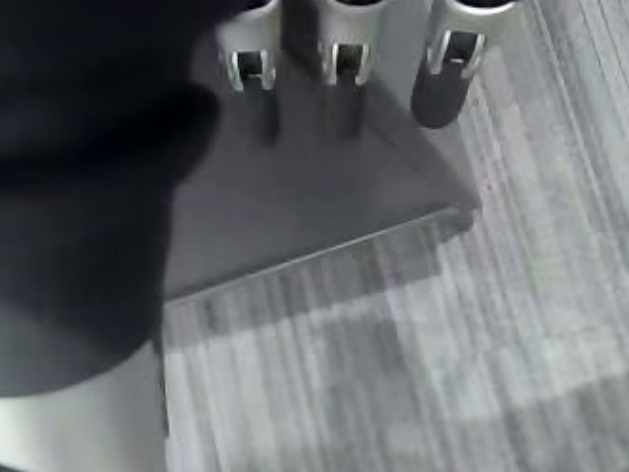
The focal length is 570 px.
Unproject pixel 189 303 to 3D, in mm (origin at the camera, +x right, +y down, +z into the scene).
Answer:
(-177, 94, 790)

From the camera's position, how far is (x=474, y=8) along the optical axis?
11.6 centimetres

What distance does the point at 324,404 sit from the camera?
0.697 meters

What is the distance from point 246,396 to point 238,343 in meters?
0.071

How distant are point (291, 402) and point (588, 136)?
0.445 m

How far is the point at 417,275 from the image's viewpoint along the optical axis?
679 mm

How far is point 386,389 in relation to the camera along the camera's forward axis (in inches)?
26.46

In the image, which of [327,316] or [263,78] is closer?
[263,78]

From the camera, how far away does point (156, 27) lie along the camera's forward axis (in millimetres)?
51

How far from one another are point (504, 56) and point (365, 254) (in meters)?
0.263

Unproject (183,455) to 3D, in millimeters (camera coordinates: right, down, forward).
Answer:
(-181, 302, 758)

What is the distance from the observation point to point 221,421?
74.4 cm

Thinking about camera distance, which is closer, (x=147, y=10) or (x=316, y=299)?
(x=147, y=10)

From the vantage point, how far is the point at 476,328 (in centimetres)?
64.7

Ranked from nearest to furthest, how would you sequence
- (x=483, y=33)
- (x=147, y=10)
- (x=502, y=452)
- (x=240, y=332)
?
1. (x=147, y=10)
2. (x=483, y=33)
3. (x=502, y=452)
4. (x=240, y=332)

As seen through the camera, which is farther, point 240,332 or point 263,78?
point 240,332

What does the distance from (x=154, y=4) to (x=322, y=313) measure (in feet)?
2.221

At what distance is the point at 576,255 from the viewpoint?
2.035ft

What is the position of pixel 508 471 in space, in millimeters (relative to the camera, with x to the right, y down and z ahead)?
(204, 249, 613)

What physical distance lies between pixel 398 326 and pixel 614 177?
0.267 m

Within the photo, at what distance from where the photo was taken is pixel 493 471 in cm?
61.7

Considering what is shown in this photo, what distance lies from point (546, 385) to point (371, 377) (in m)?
0.186

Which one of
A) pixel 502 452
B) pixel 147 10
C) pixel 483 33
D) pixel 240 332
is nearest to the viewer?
pixel 147 10
